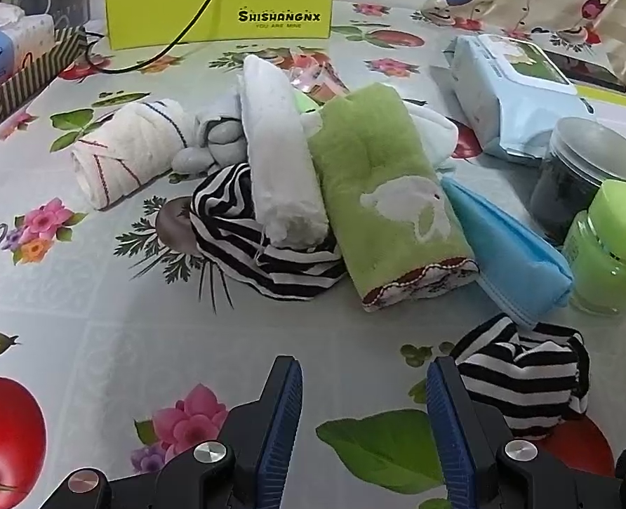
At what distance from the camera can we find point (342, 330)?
19.3cm

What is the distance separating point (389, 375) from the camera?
0.580 feet

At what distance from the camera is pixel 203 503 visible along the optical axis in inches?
2.65

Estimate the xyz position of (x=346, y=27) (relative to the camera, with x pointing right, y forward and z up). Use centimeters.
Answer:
(3.8, 51.6, 30.2)

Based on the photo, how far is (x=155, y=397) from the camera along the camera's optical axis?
16.6 centimetres

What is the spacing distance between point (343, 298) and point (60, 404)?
5.62 inches

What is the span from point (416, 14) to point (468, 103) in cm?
37.3

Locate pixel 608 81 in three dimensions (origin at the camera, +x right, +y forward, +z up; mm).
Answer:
(422, 482, 257)

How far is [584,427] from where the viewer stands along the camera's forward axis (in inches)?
6.12

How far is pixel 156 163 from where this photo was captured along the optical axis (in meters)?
0.25

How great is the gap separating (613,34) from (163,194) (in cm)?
77.6

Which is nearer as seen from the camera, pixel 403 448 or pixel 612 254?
pixel 403 448

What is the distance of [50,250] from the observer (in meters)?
0.22

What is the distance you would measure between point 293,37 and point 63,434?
0.47 m

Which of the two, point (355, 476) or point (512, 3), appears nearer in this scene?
point (355, 476)

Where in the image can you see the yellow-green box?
[219,3]

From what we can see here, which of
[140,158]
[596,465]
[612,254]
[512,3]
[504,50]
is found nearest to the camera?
[596,465]

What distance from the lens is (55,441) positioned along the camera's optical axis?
0.15 m
